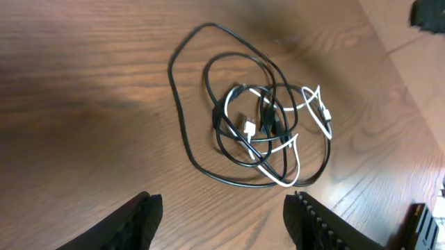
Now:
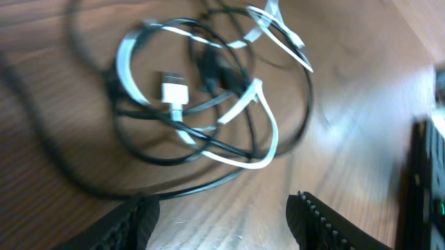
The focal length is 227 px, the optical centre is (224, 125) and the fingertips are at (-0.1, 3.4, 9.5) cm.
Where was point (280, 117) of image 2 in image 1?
[303, 163]
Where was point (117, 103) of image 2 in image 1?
[218, 124]
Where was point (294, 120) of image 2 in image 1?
[312, 168]
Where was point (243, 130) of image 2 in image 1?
[279, 161]
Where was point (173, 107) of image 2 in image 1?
[248, 135]
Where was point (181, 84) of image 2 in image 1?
[253, 123]
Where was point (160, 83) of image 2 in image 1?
[240, 120]
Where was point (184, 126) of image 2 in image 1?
[251, 147]
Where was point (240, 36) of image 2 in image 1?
[291, 104]
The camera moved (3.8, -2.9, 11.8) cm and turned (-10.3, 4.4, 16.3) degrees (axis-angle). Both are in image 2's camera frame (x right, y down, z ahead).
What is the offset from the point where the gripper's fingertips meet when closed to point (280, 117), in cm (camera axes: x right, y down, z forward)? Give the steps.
In image 1: (303, 163)
Lens distortion: small, but the parallax is too slight for a reliable depth
Depth ≈ 23.7 cm
Right of the camera = (x - centre x) * depth / focal length = (280 - 224) * 23.7 / 227 = 5.8 cm
Down from the camera = (y - centre y) * depth / focal length = (117 - 125) * 23.7 / 227 = -0.8 cm
Offset = (right, down, depth) - fingertips = (5.8, -0.8, 23.7) - (-0.1, 3.4, 9.5) = (5.9, -4.2, 14.2) cm
Between the fingers? no
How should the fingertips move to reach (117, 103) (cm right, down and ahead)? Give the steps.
In image 1: (218, 124)
Lens distortion: small
With the camera's turn undone = (218, 124) rotated by (10.3, -4.4, -16.3) degrees = (195, 87)
Parallax in x = 195 - 117 = 78 px
Pixels from centre = 195 - 224 = -29 px
Depth = (focal length * move right - pixels from centre * move ahead) / parallax = (227 * 3.8 - (-29) * 11.8) / 78 = (862.6 - (-342.2)) / 78 = 1204.8 / 78 = 15.4 cm
Right of the camera = (x - centre x) * depth / focal length = (117 - 224) * 15.4 / 227 = -7.3 cm
Down from the camera = (y - centre y) * depth / focal length = (103 - 125) * 15.4 / 227 = -1.5 cm
Offset = (right, down, depth) - fingertips = (-7.3, -1.5, 15.4) - (-0.1, 3.4, 9.5) = (-7.2, -4.9, 5.9) cm
Between the fingers? no
